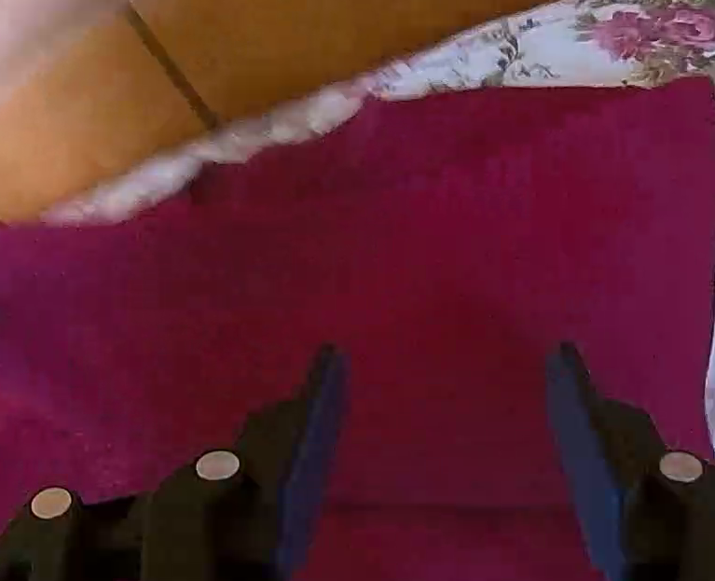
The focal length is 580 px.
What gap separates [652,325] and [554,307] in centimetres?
3.5

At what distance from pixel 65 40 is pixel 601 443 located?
488mm

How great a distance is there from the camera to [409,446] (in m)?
0.191

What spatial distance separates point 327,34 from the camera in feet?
1.291

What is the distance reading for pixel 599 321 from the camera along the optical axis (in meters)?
0.181

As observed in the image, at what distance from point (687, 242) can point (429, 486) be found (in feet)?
0.407

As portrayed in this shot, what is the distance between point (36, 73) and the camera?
431 millimetres

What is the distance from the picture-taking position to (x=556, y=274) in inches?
7.70

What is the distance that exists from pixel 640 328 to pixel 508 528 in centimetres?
7.9

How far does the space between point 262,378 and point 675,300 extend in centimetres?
16.2

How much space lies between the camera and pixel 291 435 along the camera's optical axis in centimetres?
9.4

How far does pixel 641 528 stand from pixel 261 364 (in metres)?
0.187

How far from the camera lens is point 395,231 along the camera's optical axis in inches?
9.33

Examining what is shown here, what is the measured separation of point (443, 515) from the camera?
0.578ft

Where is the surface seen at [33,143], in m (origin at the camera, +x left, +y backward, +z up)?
(0.334, -0.500, 0.135)

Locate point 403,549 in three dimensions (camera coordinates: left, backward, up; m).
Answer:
(-0.012, -0.176, -0.086)

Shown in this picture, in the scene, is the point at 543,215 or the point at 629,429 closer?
the point at 629,429

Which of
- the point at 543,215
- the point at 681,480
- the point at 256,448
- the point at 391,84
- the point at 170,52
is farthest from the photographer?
the point at 170,52

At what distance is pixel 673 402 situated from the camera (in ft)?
0.520

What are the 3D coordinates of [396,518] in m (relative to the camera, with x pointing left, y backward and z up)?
(-0.011, -0.182, -0.077)

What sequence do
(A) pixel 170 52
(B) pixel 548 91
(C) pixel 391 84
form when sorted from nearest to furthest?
(B) pixel 548 91
(C) pixel 391 84
(A) pixel 170 52

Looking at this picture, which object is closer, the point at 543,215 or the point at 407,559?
the point at 407,559

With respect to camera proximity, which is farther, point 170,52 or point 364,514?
point 170,52
